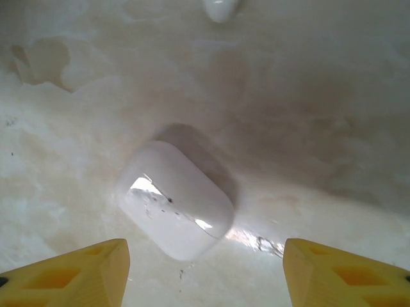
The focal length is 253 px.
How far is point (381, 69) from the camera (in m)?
0.104
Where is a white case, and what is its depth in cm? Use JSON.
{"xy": [175, 202], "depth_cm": 11.5}
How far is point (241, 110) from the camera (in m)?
0.121
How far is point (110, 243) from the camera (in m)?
0.084
